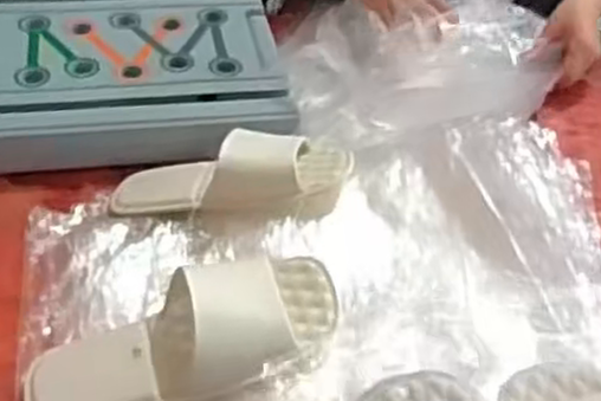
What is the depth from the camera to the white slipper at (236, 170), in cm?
85.1
